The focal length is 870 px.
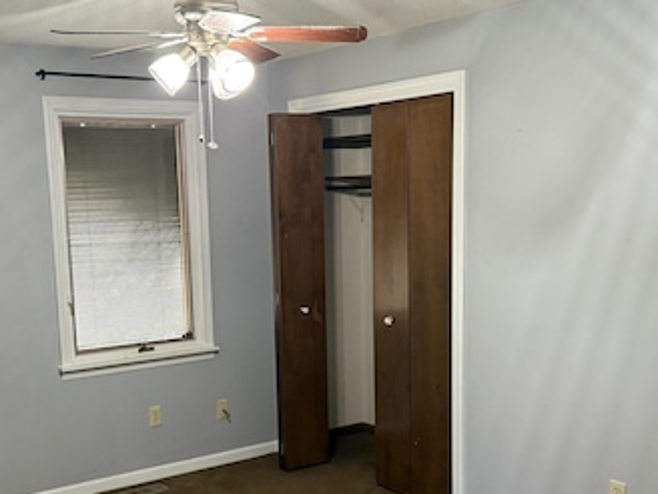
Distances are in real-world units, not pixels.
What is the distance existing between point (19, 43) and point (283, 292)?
6.15 ft

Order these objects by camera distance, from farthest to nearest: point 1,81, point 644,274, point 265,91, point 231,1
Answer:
point 265,91
point 1,81
point 644,274
point 231,1

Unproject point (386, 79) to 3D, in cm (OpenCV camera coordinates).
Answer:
(28, -82, 445)

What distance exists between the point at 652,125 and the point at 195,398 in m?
2.82

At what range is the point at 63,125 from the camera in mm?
4537

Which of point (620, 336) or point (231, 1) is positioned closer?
point (231, 1)

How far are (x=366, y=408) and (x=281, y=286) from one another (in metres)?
1.36

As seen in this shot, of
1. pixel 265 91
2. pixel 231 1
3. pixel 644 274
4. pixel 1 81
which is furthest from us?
pixel 265 91

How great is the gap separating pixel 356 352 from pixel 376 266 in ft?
4.31

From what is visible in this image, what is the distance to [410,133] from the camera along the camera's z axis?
14.2 feet

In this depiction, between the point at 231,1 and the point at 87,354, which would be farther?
the point at 87,354

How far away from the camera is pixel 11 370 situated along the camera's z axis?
4.29 meters

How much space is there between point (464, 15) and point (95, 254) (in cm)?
222

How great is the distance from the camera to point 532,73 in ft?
12.4

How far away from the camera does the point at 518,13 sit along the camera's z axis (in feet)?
12.6

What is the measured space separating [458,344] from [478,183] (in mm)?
754

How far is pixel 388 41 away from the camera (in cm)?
444

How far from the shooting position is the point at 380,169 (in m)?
4.49

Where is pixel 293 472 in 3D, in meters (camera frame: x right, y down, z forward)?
(-0.20, 1.29, 4.85)

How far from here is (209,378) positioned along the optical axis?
16.3ft

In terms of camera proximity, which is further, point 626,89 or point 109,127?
point 109,127

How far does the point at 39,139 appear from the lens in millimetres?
4357

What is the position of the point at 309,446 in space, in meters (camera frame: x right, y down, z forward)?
(-0.11, 1.16, 4.97)
